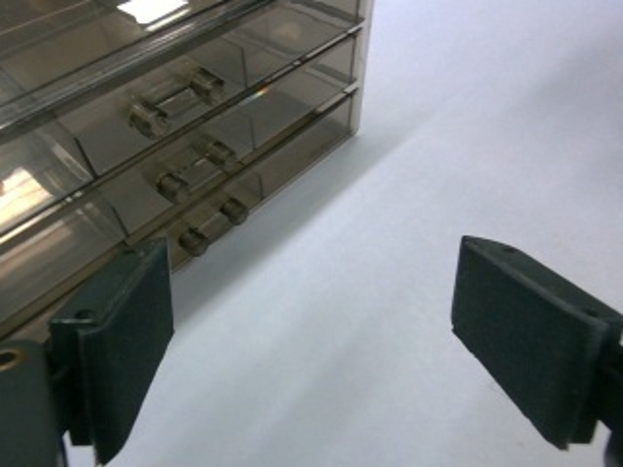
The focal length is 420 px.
The surface at <129, 183> is how far from the camera?
Roughly 0.155 m from the viewpoint.
How much distance separates the camera from the surface at <431, 82>?
Maybe 0.308 m.
From the viewpoint of this shot, is the surface at <57, 166> under 0.3 m away? Answer yes or no.
yes
If you stretched a string from the surface at <57, 166> straight to the surface at <129, 183>, how long would it be?
Close to 0.028 m.
Report the depth value at the surface at <400, 67>.
It's about 0.319 m away.
Measure the surface at <76, 71> to the surface at <197, 143>, straight line.
Just about 0.053 m.
